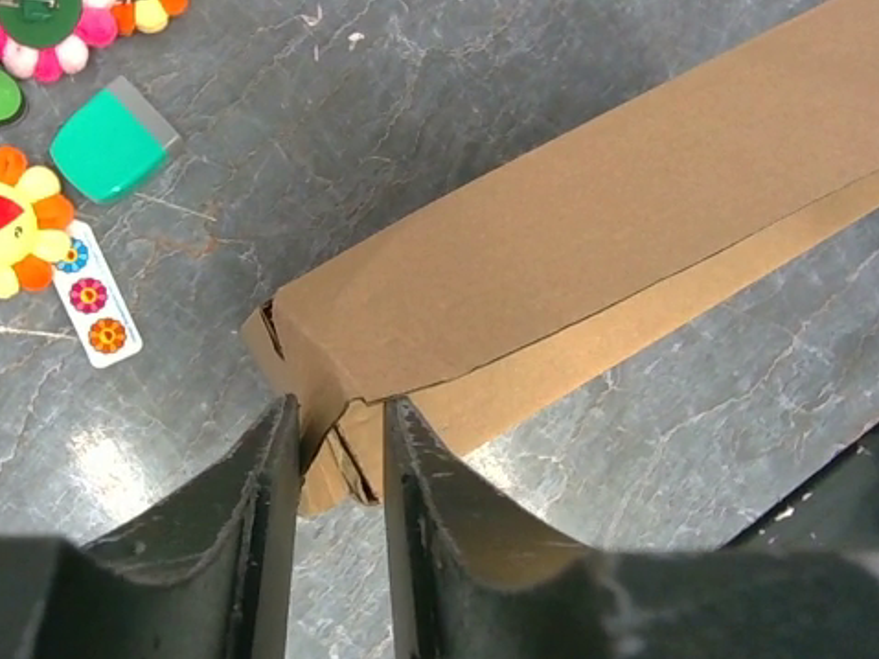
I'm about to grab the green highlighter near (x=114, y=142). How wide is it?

52 mm

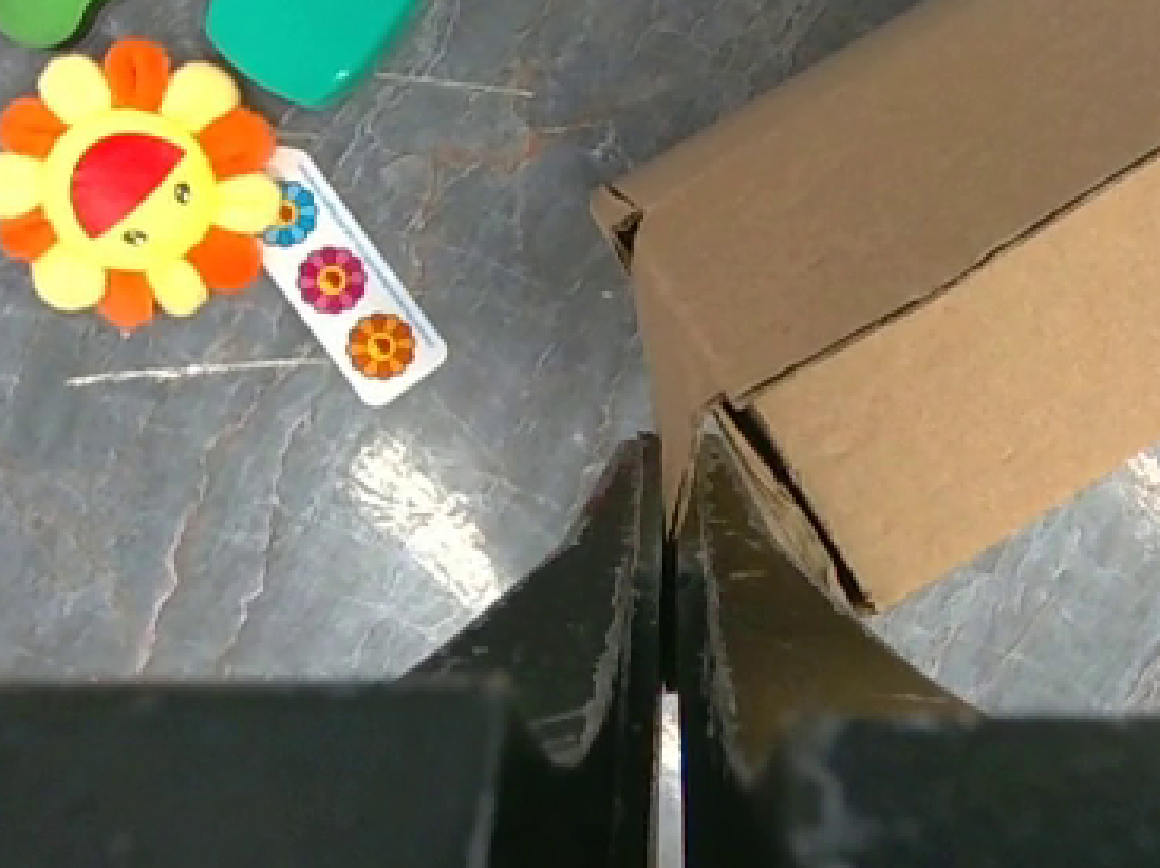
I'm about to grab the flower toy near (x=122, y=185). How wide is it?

64 mm

